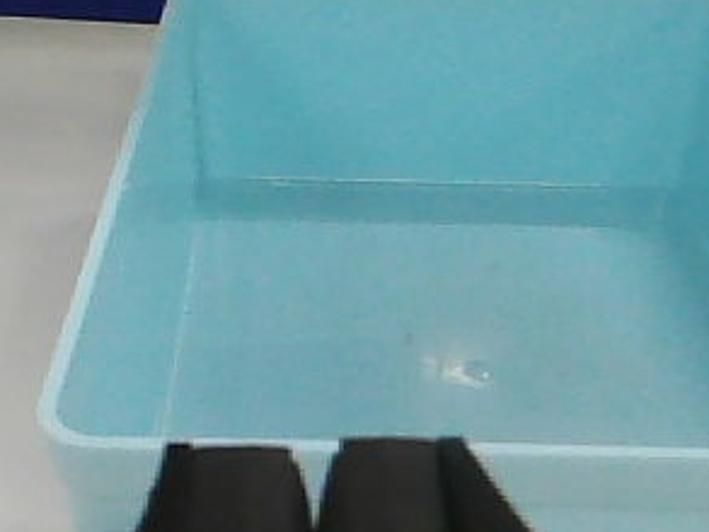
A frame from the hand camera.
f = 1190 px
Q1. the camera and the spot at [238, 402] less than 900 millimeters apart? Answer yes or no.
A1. Yes

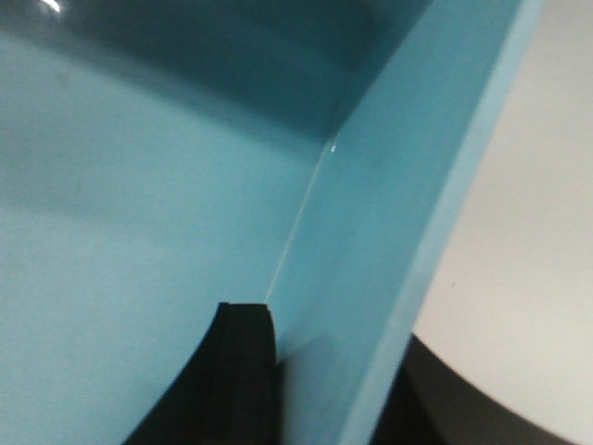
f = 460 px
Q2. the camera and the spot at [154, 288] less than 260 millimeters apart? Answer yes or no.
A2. Yes

